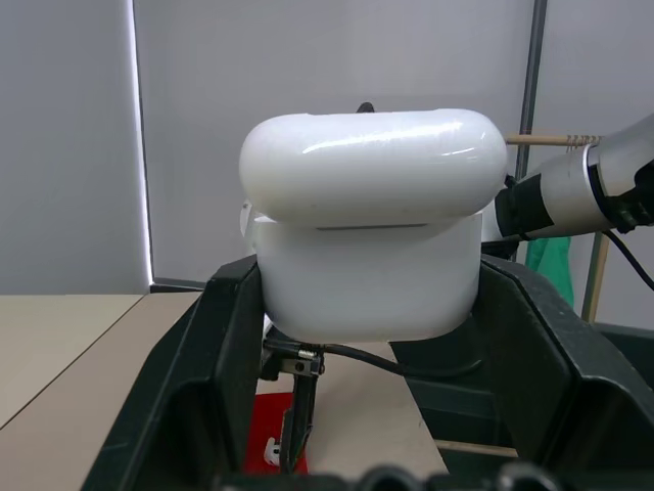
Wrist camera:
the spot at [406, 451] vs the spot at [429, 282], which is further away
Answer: the spot at [406, 451]
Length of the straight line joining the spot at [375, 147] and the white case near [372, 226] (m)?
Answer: about 0.017 m
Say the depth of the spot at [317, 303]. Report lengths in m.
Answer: about 0.089 m
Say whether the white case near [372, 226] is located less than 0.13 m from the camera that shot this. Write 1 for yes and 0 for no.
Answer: 1
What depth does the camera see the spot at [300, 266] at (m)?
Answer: about 0.087 m
